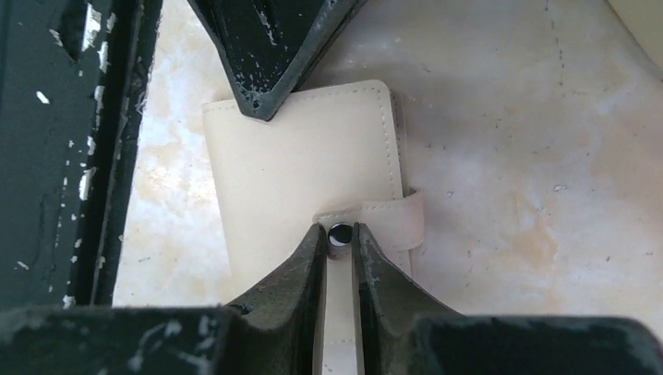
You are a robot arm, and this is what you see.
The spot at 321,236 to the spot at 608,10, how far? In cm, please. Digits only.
13.9

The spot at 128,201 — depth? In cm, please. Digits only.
18.1

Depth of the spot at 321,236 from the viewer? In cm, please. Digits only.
13.3

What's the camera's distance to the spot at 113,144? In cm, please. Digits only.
17.5

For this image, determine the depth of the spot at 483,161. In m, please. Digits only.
0.163

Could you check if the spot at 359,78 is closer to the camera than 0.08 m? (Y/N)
N

